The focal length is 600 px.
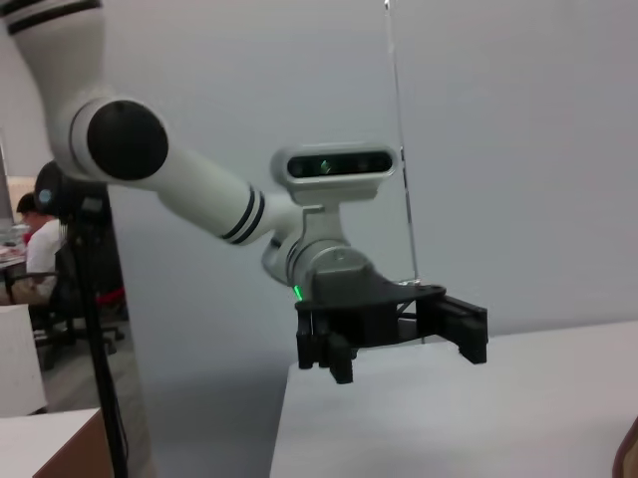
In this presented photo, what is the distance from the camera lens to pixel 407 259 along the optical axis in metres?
0.85

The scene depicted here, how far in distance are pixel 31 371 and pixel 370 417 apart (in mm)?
1662

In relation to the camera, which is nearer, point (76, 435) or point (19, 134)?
point (76, 435)

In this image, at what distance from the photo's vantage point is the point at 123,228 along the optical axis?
0.84m

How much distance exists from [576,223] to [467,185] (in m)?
0.16

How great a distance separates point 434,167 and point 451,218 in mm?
74

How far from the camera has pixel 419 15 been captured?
2.611 ft

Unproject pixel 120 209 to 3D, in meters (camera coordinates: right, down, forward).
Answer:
(-0.284, -0.043, 0.838)

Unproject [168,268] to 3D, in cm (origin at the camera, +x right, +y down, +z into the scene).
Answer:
(-22.0, 3.9, 84.9)

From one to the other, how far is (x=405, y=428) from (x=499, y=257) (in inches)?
12.70

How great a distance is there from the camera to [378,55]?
2.637ft

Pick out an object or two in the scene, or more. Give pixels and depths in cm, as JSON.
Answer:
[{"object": "table", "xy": [478, 408], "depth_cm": 64.3}]

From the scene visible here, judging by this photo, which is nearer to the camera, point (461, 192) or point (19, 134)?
point (461, 192)

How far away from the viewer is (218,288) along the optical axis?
0.85 m

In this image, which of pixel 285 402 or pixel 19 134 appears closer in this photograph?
pixel 285 402

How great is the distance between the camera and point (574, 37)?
0.80m

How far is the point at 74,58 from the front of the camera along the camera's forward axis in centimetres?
40.4

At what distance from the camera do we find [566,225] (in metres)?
0.83
